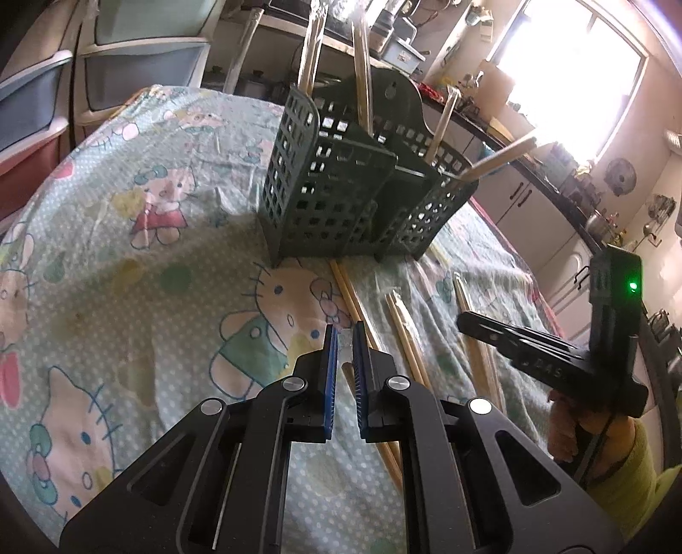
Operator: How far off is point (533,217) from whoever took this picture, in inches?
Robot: 46.4
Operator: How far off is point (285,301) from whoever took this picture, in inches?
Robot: 7.0
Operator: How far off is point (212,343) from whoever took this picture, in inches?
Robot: 5.3
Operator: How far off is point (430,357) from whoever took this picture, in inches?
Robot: 7.9
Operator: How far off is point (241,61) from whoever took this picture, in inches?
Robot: 17.9
